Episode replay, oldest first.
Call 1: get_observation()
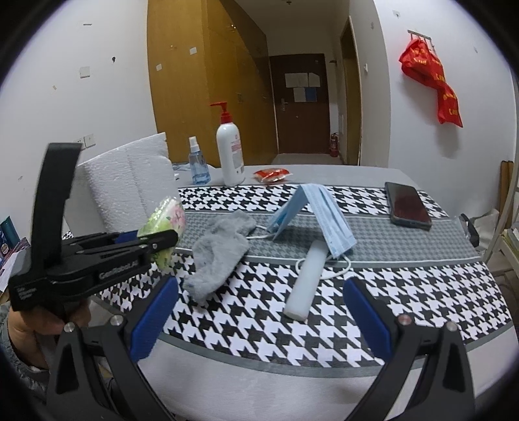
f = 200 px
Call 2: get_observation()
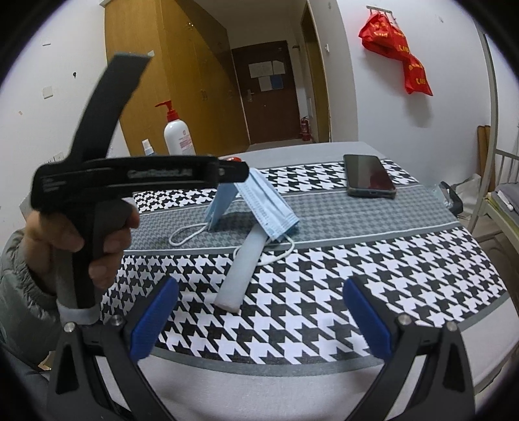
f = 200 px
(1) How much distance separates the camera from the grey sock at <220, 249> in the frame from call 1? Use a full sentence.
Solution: Relative to the camera, the grey sock at <220, 249> in the frame from call 1 sits at a depth of 22.3 centimeters.
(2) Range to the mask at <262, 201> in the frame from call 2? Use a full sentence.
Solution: The mask at <262, 201> in the frame from call 2 appears at a camera distance of 21.5 centimeters.
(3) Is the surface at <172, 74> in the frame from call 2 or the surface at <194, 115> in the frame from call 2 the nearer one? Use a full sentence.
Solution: Depth-wise, of the surface at <172, 74> in the frame from call 2 and the surface at <194, 115> in the frame from call 2, the nearer is the surface at <172, 74> in the frame from call 2.
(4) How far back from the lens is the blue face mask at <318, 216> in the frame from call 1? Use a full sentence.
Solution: The depth at the blue face mask at <318, 216> in the frame from call 1 is 21.8 centimeters.
